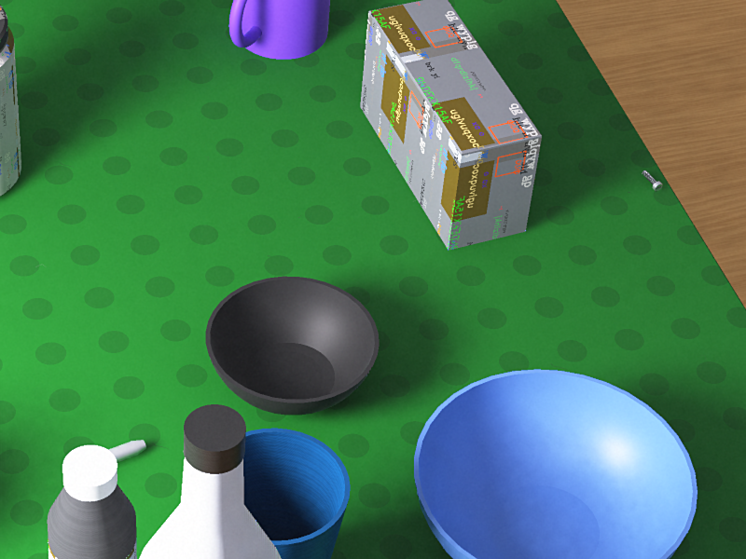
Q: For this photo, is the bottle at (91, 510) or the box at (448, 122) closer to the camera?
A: The bottle
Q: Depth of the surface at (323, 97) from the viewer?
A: 166 centimeters
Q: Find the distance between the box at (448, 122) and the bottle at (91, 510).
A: 45 centimeters
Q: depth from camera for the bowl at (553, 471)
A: 140 centimeters
